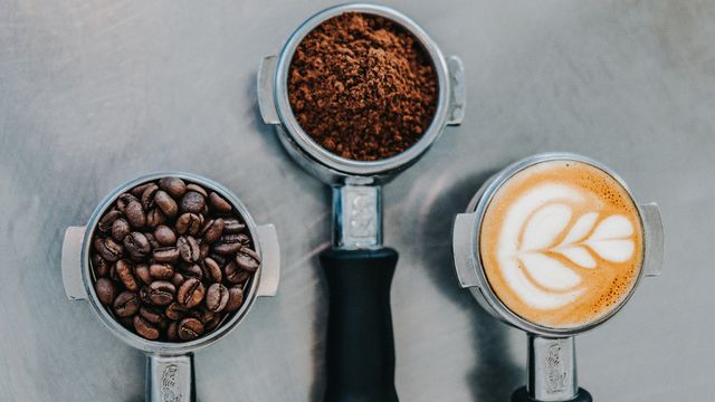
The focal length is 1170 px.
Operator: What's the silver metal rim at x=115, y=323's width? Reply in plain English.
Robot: roughly 6.7 cm
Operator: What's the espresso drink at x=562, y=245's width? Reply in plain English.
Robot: roughly 6.3 cm
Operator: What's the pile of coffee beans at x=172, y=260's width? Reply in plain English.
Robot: roughly 6.1 cm
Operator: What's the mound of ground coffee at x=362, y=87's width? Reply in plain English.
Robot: roughly 5.7 cm
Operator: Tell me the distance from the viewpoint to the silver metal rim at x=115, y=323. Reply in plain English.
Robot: The silver metal rim at x=115, y=323 sits about 42.6 cm away.
